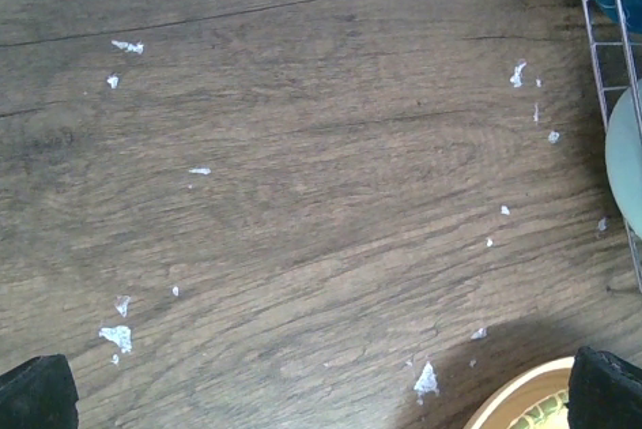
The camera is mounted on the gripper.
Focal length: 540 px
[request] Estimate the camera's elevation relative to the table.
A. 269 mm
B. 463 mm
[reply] A.
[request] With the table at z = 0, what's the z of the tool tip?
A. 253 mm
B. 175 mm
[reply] B.
